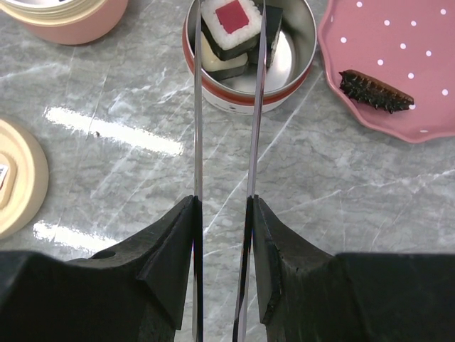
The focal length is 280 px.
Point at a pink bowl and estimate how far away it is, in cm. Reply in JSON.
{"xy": [84, 31], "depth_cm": 24.7}
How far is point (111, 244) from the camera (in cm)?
26.0
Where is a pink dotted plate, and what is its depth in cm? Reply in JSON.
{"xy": [397, 42], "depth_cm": 29.0}
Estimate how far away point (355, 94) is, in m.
0.261
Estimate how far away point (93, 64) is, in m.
0.272
